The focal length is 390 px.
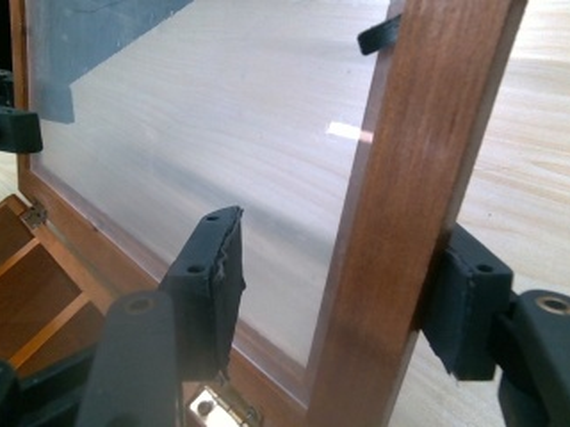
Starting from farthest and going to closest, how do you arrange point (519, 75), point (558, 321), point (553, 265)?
point (519, 75) → point (553, 265) → point (558, 321)

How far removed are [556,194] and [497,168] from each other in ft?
0.104

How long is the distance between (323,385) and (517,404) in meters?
0.039

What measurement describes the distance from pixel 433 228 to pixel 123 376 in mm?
57

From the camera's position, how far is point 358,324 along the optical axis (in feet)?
0.271

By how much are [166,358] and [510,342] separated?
59mm

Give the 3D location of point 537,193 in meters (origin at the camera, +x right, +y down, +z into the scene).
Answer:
(0.127, -0.010, 0.192)

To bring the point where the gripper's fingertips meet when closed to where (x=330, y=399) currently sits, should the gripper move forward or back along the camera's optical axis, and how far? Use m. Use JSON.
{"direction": "back", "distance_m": 0.025}

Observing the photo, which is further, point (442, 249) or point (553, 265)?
point (553, 265)

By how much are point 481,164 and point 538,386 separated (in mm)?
181

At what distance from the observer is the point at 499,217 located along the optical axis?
19.0 cm

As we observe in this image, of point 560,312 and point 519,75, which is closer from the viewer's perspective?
point 560,312

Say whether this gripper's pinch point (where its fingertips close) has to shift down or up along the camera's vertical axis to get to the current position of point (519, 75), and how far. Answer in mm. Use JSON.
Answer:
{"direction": "up", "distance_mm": 98}

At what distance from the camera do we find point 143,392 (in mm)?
50

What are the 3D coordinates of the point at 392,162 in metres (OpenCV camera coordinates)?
(0.021, -0.010, 0.074)

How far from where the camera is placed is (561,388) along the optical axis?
0.051 meters

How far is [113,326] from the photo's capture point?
0.062 metres

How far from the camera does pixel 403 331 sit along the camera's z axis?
0.255 ft

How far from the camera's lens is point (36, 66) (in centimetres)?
23.4

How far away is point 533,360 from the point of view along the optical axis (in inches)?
2.36

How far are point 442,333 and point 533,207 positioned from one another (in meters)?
0.144

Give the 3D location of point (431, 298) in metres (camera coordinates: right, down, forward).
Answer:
(0.031, 0.018, 0.080)

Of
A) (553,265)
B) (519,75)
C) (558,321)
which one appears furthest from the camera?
(519,75)

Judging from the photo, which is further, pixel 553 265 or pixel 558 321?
pixel 553 265

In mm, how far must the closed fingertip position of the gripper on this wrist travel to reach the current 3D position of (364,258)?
34

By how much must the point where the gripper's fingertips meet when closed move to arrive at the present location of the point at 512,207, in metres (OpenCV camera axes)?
(0.104, -0.010, 0.079)

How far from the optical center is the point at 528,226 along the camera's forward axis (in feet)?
0.597
